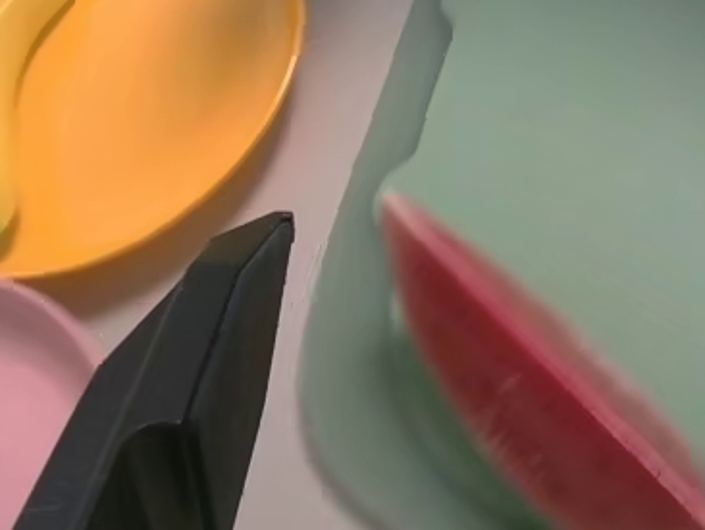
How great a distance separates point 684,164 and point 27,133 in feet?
0.934

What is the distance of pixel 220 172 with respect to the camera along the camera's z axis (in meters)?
0.306

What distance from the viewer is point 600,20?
0.299m

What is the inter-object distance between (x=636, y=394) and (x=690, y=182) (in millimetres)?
81

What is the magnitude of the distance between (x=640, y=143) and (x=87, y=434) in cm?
24.3

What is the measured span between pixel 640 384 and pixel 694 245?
5.3 centimetres

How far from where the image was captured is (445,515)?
247 mm

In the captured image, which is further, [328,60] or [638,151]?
[328,60]

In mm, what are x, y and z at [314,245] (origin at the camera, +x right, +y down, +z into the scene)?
(-14, -8, 300)

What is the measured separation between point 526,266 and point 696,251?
0.060m

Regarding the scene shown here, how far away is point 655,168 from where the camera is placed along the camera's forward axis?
269 mm

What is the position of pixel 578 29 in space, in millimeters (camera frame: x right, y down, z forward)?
(93, -97, 300)

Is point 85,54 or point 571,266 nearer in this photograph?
point 571,266

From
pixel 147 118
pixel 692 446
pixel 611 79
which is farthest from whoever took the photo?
pixel 147 118

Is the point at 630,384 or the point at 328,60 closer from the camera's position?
the point at 630,384

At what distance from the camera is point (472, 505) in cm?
24.5

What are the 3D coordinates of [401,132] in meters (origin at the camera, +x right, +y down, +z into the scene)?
(0.020, -0.054, 0.308)

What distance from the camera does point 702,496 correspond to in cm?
16.9

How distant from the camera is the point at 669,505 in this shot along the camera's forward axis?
0.170 m

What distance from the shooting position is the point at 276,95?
0.314m

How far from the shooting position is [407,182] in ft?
0.976

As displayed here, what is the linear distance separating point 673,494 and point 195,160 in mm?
232

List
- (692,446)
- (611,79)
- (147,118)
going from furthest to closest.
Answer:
(147,118)
(611,79)
(692,446)
